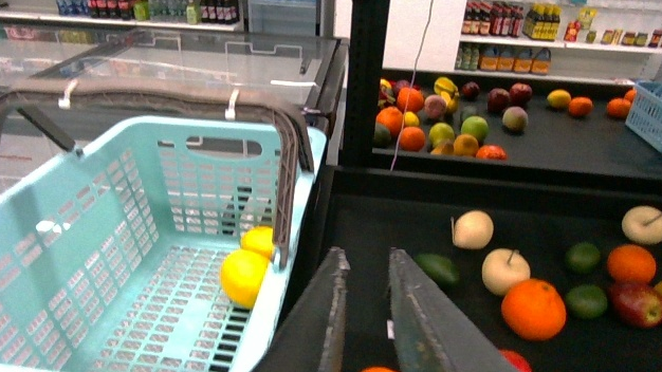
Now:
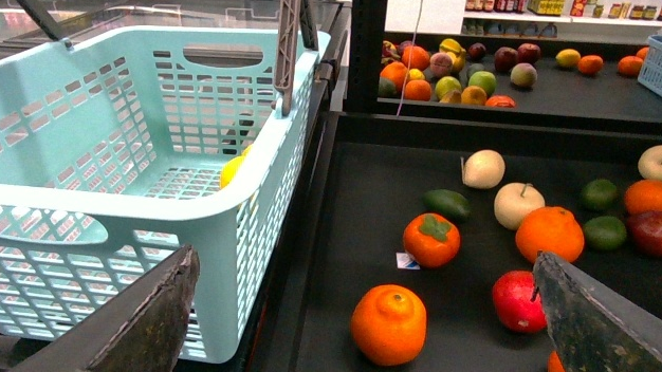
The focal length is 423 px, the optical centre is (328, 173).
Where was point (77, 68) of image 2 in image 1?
[87, 173]
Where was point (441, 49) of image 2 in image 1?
[436, 87]
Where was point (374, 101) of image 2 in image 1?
[369, 153]
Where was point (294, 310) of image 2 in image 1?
out of view
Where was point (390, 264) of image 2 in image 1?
[381, 334]
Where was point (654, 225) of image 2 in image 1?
[632, 297]
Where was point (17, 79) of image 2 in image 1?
[33, 201]
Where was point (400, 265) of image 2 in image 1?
[390, 335]
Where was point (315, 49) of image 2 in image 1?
[311, 171]
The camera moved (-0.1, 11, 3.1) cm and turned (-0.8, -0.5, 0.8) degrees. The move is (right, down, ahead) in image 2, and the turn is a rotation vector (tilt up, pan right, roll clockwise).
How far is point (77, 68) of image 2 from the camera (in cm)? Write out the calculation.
In image 1: (87, 173)
Lens distortion: small
Without the rotation = (87, 173) rotated by (0.8, 0.5, -0.8) degrees = (92, 170)
Shift in y = 170 − 68 = 102 px
Pixels from centre = 170 − 173 = -3 px
Depth = (focal length × move down − pixels from centre × move ahead) ÷ shift = (423 × 11 − (-3) × 3.1) ÷ 102 = (4653 − (-9.3)) ÷ 102 = 4662.3 ÷ 102 = 45.7 cm
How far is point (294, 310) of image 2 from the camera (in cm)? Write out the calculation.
In image 1: out of view, so can't triangulate
Depth by eye ≈ 50.6 cm
